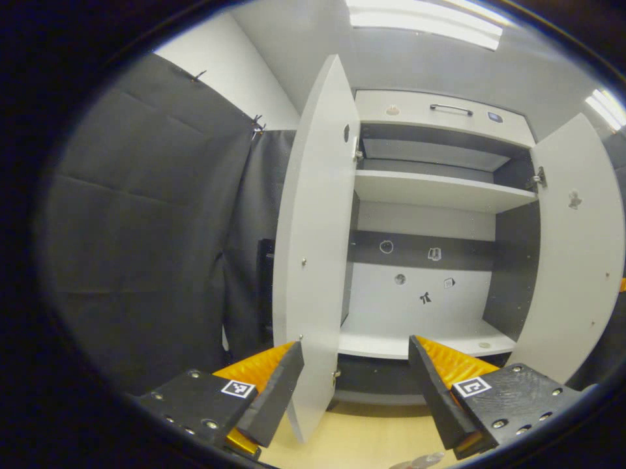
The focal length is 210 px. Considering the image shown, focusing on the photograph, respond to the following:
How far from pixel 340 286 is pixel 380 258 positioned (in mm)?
311

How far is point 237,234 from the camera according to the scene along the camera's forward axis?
100.5 cm

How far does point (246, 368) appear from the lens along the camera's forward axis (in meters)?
0.095

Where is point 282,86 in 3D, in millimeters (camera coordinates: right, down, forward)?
(-443, -1881, 1774)

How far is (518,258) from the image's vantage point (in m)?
0.356

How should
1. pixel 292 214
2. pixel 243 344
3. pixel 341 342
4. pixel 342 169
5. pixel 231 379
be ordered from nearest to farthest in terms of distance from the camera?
pixel 231 379 → pixel 292 214 → pixel 342 169 → pixel 341 342 → pixel 243 344

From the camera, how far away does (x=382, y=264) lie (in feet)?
2.104

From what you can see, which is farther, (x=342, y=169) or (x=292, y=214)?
(x=342, y=169)

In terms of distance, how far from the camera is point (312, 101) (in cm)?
19.9

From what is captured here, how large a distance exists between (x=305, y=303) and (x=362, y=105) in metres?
0.547

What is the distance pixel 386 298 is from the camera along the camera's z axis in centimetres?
62.8

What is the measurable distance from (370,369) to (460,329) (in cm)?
33.0

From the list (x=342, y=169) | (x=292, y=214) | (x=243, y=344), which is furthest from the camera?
(x=243, y=344)

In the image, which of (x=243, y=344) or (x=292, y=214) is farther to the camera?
(x=243, y=344)

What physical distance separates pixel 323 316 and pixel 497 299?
1.888 ft

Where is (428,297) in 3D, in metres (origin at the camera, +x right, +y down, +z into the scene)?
(0.373, 0.239, 0.580)

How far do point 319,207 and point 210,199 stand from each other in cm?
84.6

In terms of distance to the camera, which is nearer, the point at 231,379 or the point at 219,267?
the point at 231,379

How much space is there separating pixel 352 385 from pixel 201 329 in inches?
28.51

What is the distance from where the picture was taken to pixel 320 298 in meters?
0.277

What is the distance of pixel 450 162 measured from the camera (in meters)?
0.547

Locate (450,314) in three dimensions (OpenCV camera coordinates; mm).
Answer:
(454, 314, 547)

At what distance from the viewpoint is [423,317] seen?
578mm
